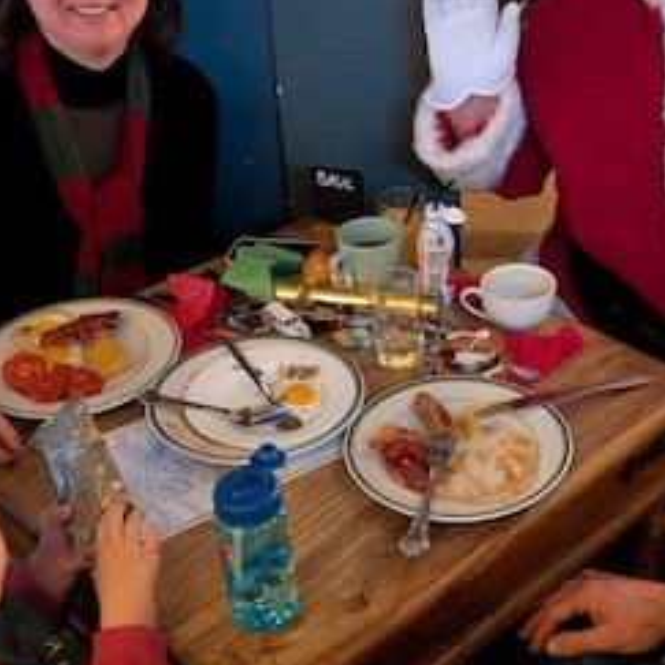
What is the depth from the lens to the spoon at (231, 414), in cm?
136.7
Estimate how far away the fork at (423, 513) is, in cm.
122.4
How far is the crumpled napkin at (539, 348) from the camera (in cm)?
150.9
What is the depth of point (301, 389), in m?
1.425
